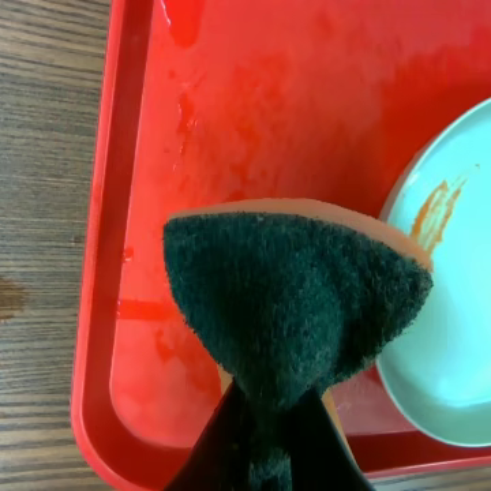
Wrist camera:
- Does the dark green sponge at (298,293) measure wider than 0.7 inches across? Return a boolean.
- True
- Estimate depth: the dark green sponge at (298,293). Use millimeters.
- Approximately 82 millimeters.
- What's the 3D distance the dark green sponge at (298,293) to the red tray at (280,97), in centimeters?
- Approximately 12.3 centimeters.
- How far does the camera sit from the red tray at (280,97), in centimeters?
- Approximately 18.3 centimeters.
